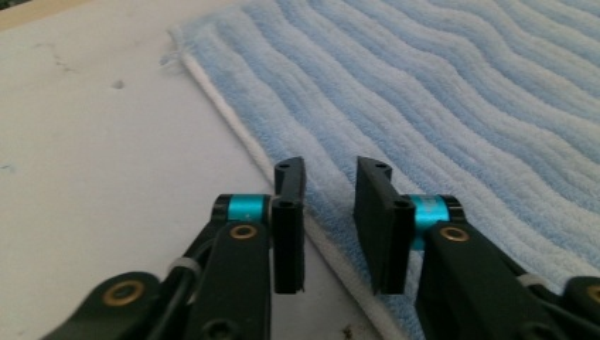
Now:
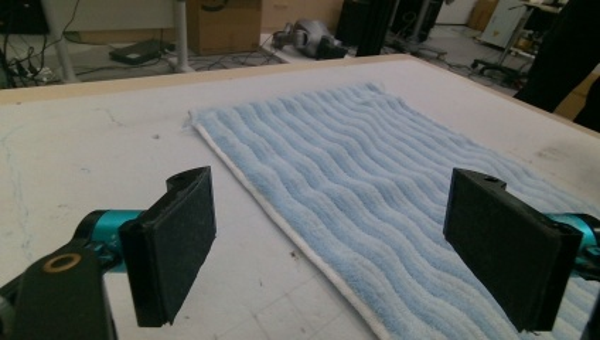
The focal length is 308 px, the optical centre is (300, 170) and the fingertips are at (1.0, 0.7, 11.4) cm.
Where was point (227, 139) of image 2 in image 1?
[234, 76]
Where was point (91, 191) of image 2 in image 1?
[13, 211]
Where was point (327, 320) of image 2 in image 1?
out of view
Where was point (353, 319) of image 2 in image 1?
out of view
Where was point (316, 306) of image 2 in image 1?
out of view
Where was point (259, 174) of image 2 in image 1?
[293, 151]
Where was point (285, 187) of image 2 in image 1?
[345, 178]
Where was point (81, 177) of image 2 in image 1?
[2, 184]
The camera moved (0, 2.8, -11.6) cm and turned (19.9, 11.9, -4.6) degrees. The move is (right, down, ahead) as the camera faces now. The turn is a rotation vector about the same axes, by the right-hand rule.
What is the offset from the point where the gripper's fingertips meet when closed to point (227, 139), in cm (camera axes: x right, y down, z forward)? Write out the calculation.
Match in image 1: (234, 76)
Lens distortion: small
Without the rotation = (234, 76) rotated by (-19.9, -11.9, 4.6) degrees = (171, 176)
Parallax in x = 171 - 227 = -56 px
Pixels from centre = 171 - 300 = -129 px
Depth = (focal length * move right - pixels from centre * move ahead) / parallax = (308 * 0 - (-129) * (-11.6)) / (-56) = (0 - 1496.4) / (-56) = -1496.4 / (-56) = 26.7 cm
Right of the camera = (x - centre x) * depth / focal length = (227 - 300) * 26.7 / 308 = -6.3 cm
Down from the camera = (y - centre y) * depth / focal length = (139 - 170) * 26.7 / 308 = -2.7 cm
From the fingertips = (right, down, depth) - fingertips = (-6.3, -2.7, 26.7) - (1.0, 0.7, 11.4) = (-7.3, -3.4, 15.3) cm
Between the fingers? no
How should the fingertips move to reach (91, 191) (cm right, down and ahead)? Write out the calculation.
Match in image 1: (13, 211)
Lens distortion: small
Without the rotation = (13, 211) rotated by (-19.9, -11.9, 4.6) degrees = (-199, 324)
Parallax in x = -199 - 91 = -290 px
Pixels from centre = -199 - 300 = -499 px
Depth = (focal length * move right - pixels from centre * move ahead) / parallax = (308 * 0 - (-499) * (-11.6)) / (-290) = (0 - 5788.4) / (-290) = -5788.4 / (-290) = 20.0 cm
Right of the camera = (x - centre x) * depth / focal length = (91 - 300) * 20.0 / 308 = -13.6 cm
Down from the camera = (y - centre y) * depth / focal length = (191 - 170) * 20.0 / 308 = 1.4 cm
From the fingertips = (right, down, depth) - fingertips = (-13.6, 1.4, 20.0) - (1.0, 0.7, 11.4) = (-14.6, 0.7, 8.6) cm
Between the fingers? no
